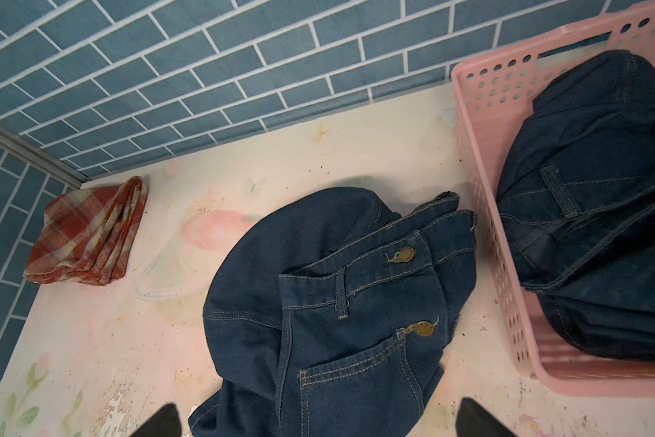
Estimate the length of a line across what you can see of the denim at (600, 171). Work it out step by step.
True span ≈ 30.0 cm
Opposite edges: (600, 54), (600, 355)
Span in the image = 355 − 54 = 301 px
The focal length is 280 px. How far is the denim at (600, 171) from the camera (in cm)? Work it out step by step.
Depth = focal length × true span / span in the image = 280 × 30.0 / 301 = 27.9 cm
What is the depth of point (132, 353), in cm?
45.9
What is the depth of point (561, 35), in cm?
30.5
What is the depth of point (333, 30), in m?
0.410
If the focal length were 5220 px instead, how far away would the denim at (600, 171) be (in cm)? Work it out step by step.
Depth = focal length × true span / span in the image = 5220 × 30.0 / 301 = 520.3 cm
